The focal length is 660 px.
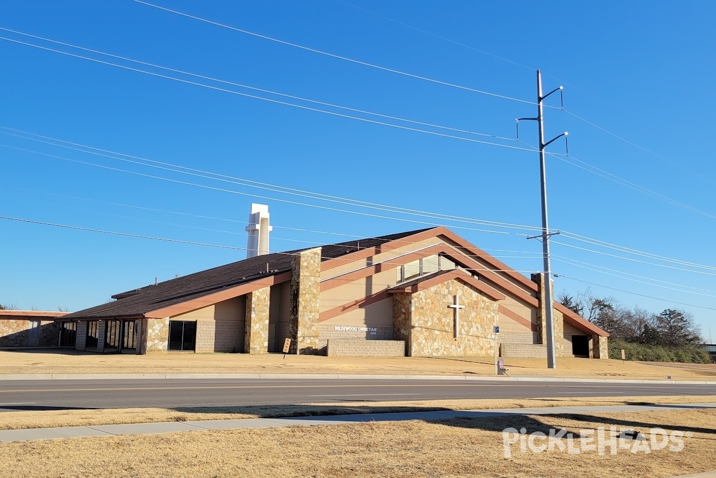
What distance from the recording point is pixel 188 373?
2480cm

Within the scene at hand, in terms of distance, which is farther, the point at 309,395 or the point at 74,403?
the point at 309,395

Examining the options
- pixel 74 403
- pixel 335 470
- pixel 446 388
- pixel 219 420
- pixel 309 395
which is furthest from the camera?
pixel 446 388

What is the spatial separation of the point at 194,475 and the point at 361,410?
692cm

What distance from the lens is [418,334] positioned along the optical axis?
42938mm

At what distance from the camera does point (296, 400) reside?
16.3 m

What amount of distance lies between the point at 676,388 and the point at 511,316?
20717 millimetres

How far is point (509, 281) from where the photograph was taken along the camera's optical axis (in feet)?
168

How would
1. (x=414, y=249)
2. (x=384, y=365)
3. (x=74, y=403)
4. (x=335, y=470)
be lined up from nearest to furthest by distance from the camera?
(x=335, y=470) → (x=74, y=403) → (x=384, y=365) → (x=414, y=249)

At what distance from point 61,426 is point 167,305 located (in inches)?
1099

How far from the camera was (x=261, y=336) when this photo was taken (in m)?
39.3

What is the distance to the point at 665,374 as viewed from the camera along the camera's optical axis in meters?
41.8

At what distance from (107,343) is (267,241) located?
19123 millimetres

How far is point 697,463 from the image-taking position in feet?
30.5

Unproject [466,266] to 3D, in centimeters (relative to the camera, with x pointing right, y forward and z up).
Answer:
(818, 4928, -204)

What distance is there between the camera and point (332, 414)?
12.8 meters

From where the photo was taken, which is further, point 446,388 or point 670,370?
point 670,370

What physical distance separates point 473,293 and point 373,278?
732 cm

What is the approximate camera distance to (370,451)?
8.98 meters

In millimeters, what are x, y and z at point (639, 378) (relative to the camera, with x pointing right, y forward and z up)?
(15546, 36156, -7683)

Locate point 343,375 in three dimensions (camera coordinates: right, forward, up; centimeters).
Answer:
(-62, 2797, -582)

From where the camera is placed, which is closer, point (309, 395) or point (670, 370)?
point (309, 395)

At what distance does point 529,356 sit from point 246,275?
70.3 feet
